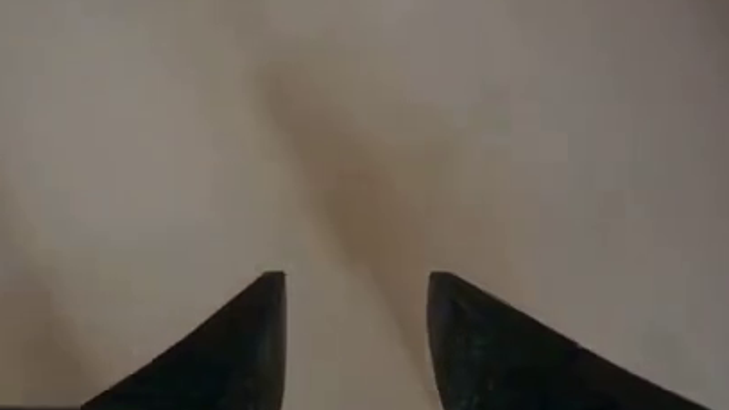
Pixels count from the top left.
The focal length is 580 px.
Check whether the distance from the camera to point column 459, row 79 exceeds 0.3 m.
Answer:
No
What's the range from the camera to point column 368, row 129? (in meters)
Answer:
Point column 368, row 129 sits about 0.194 m away.
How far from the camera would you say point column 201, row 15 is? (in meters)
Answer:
The depth is 0.195 m.
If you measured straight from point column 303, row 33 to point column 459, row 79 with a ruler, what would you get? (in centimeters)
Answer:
About 5.4 cm apart.
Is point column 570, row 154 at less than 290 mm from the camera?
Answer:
Yes
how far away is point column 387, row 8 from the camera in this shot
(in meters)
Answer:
Maybe 0.188 m.
